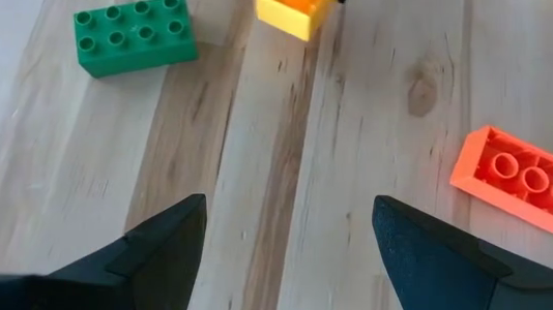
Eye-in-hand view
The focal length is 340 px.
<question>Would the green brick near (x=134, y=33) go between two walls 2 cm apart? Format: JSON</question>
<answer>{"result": false}</answer>
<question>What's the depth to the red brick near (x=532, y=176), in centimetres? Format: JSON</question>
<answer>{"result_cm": 17.1}</answer>
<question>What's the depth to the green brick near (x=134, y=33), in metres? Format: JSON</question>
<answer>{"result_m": 0.183}</answer>
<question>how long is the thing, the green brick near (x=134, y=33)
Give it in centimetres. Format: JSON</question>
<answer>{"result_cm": 6.3}</answer>
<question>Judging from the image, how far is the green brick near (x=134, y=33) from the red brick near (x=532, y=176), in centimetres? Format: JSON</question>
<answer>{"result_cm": 22.4}</answer>
